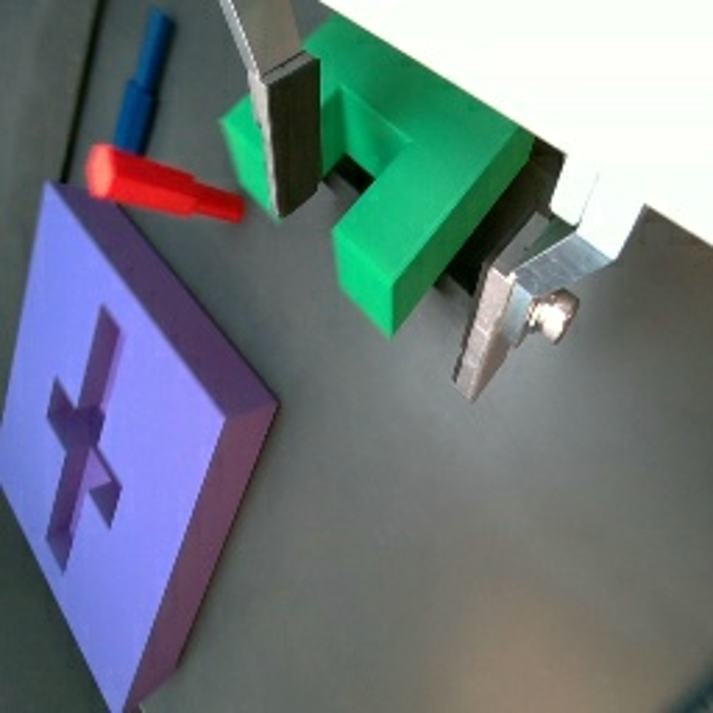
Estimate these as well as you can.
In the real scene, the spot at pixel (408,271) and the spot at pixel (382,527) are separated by 14.9 centimeters, point to point.
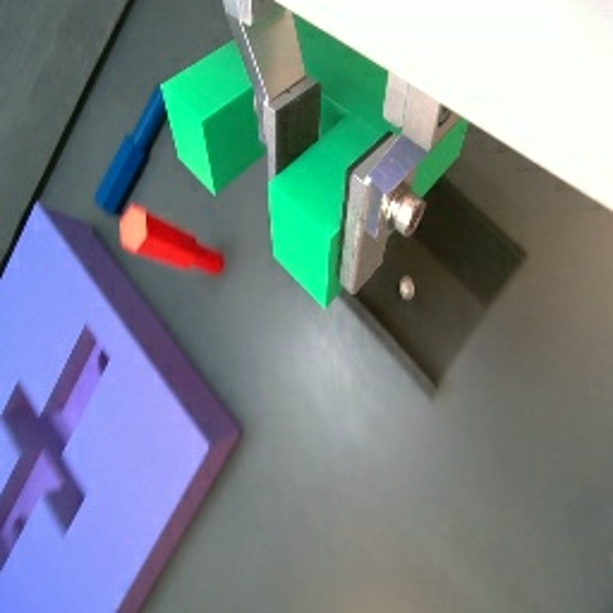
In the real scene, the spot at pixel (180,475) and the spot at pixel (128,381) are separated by 6.9 centimeters, point to point.
